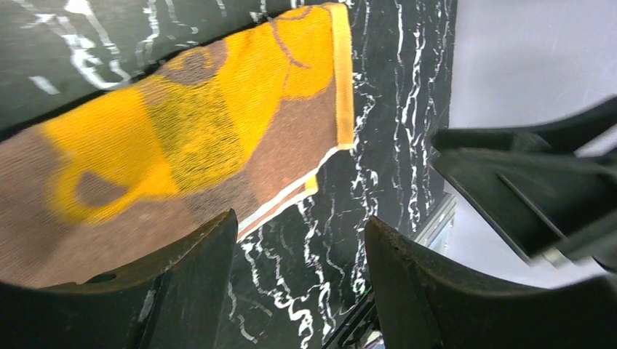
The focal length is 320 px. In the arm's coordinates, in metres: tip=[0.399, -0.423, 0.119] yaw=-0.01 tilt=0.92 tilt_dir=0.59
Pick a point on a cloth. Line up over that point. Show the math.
Cloth: at (209, 141)
Going straight down, the gripper lands at: (211, 174)
Error right in the picture: about 0.002 m
Error up in the picture: about 0.021 m
Picture right, in the arm's axes = (cos(yaw), sin(yaw)) = (cos(-0.01), sin(-0.01)) = (1.000, -0.010)
Picture up, in the arm's axes = (-sin(yaw), cos(yaw)) = (0.010, 1.000)
Move = error right * picture right + error up * picture up = 0.002 * (1.000, -0.010) + 0.021 * (0.010, 1.000) = (0.002, 0.021) m
Goal = tip + move = (0.399, -0.423) + (0.002, 0.021) = (0.401, -0.402) m
Length of the move = sqrt(0.002^2 + 0.021^2) = 0.021 m
Lined up to begin with (within 0.02 m)? 0.021 >= 0.02, so no
